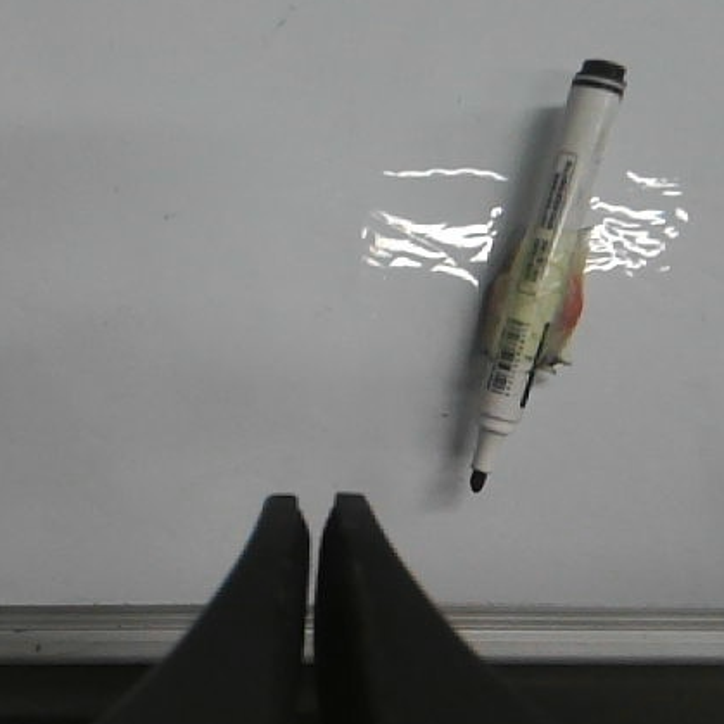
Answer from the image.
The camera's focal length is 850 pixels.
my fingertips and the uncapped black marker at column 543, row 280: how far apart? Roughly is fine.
16 cm

